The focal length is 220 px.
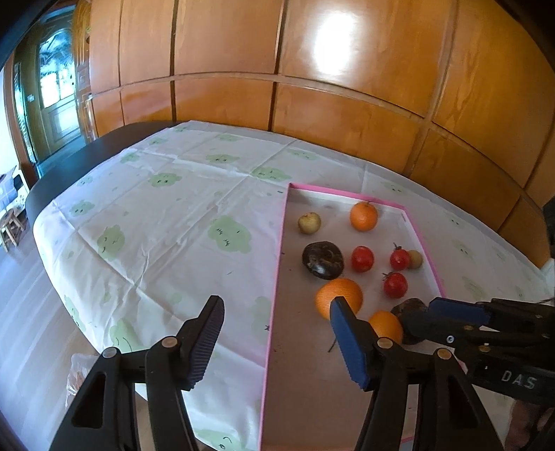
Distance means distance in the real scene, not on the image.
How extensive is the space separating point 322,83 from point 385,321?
0.508 m

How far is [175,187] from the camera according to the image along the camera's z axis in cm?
31.6

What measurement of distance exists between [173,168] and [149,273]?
0.773ft

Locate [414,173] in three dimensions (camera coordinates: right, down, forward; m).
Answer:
(0.350, -0.141, 0.464)

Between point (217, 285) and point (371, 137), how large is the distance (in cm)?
47.8

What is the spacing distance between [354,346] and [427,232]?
0.333 metres

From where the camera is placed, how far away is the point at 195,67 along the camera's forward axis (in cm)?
49.6

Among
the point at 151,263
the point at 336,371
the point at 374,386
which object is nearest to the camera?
the point at 374,386

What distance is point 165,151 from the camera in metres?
0.421

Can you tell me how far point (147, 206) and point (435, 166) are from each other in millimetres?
618

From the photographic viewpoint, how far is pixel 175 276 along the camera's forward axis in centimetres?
19.8

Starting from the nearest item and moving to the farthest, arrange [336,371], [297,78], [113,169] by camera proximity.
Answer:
[336,371], [113,169], [297,78]

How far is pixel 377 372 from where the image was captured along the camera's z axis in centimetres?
5.7

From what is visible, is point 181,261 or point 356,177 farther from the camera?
point 356,177

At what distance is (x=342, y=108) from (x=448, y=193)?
1.162 feet

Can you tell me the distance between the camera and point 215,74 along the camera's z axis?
1.631ft

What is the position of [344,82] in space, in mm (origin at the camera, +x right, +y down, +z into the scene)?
(155, -338, 406)

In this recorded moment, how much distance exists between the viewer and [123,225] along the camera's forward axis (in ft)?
0.796

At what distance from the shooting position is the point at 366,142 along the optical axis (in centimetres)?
47.5

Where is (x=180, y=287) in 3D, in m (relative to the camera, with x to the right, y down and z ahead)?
(-0.095, 0.059, 0.189)

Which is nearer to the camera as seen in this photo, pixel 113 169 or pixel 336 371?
pixel 336 371

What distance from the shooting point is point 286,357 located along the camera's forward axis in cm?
15.1

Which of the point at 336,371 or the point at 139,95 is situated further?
the point at 139,95
